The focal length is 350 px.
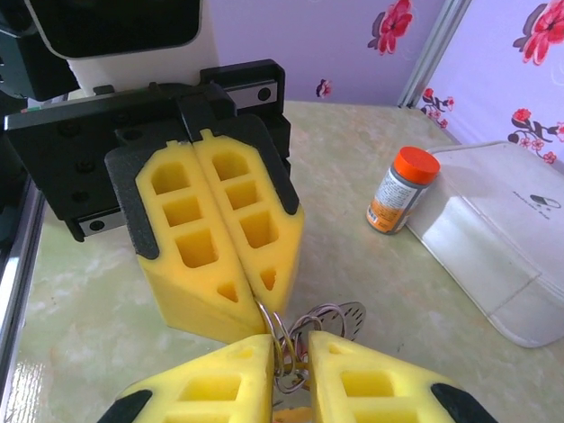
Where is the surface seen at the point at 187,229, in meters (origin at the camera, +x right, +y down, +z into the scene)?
(-0.027, 0.005, 0.100)

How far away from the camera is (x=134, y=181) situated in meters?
0.103

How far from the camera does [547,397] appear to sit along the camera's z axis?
1.136 ft

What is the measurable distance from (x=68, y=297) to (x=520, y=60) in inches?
30.42

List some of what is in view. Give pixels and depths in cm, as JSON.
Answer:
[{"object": "orange-capped bottle", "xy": [401, 189], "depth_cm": 41.6}, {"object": "white zip case", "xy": [498, 256], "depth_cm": 37.5}]

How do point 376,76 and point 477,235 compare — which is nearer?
point 477,235

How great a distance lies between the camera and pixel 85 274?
333 mm

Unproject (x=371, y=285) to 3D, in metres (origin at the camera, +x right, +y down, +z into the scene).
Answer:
(0.103, 0.085, 0.400)

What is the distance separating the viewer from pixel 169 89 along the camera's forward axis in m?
0.128

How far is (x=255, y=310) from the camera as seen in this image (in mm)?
95

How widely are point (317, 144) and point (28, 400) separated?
488 millimetres

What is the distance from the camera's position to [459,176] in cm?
43.5

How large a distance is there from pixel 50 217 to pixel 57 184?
0.981 feet

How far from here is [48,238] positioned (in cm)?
35.2

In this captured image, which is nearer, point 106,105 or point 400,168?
point 106,105

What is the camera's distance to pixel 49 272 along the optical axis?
1.073 feet

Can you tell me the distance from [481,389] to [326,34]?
65.6 cm
